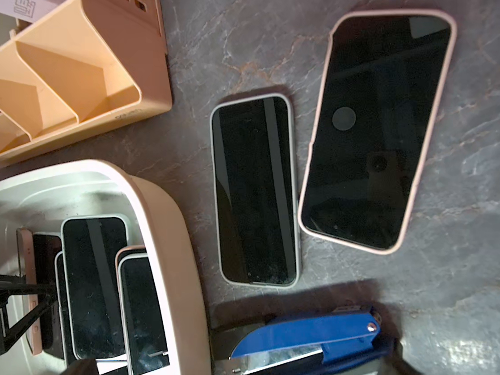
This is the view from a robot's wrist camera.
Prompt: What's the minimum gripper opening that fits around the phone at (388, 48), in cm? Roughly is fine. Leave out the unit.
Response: 8

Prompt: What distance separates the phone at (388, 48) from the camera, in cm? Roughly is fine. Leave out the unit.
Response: 21

